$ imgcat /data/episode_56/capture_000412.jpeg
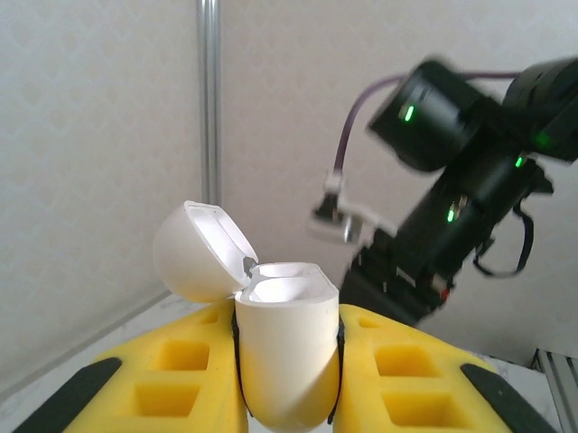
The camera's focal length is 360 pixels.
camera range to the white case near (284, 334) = 7 centimeters
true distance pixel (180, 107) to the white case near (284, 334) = 75 centimeters
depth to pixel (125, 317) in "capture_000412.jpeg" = 69 centimeters
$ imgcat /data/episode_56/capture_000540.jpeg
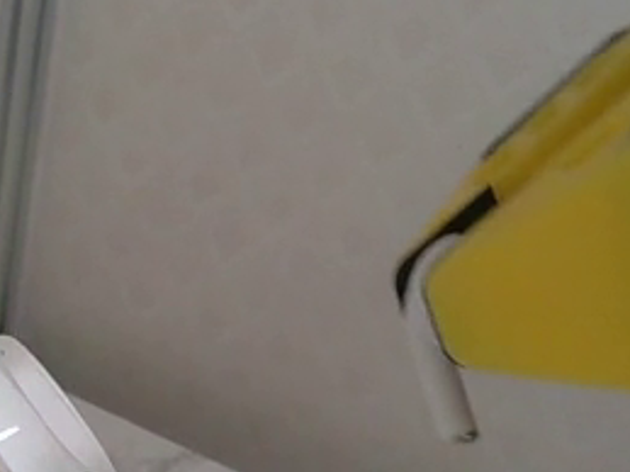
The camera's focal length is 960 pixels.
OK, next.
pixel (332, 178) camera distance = 74 centimeters
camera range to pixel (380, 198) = 73 centimeters
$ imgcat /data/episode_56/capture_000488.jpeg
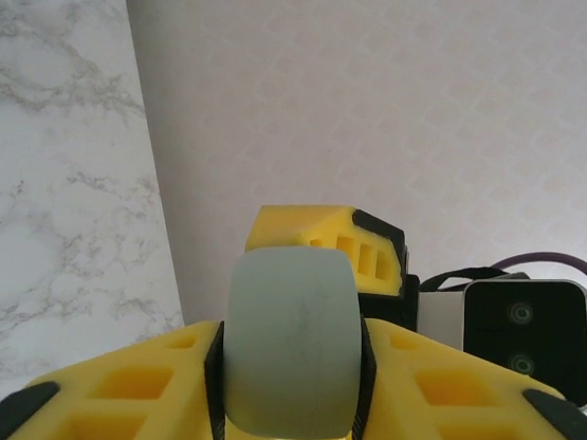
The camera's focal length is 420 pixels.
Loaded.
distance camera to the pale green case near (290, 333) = 8 centimeters
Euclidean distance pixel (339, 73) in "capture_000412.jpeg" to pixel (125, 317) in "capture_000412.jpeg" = 63 centimeters
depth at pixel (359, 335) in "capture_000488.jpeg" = 8 centimeters
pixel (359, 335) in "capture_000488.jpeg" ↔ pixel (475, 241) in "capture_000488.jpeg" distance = 63 centimeters
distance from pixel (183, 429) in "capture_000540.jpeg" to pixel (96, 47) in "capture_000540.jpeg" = 34 centimeters
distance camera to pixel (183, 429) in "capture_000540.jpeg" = 84 centimeters
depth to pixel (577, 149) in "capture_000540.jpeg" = 13 centimeters
